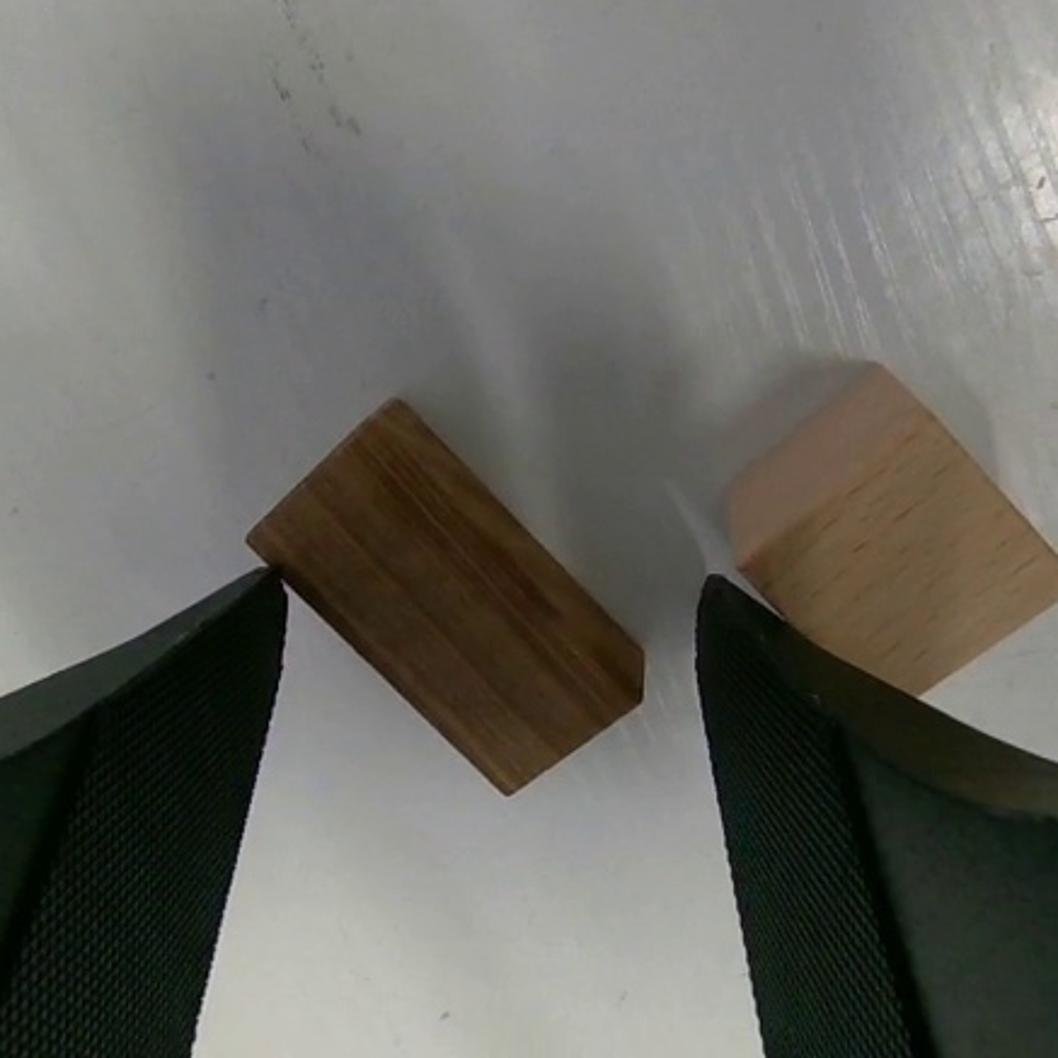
**Question:** Using pixel coordinates with the origin at the top-left corner, does the brown wood block at 449,594 have a larger x value than the tan block at 897,526?
**Answer:** no

**Question:** Which direction, left or right, is a sideways-moving arm going if it passes over the brown wood block at 449,594 before the tan block at 897,526?
**Answer:** right

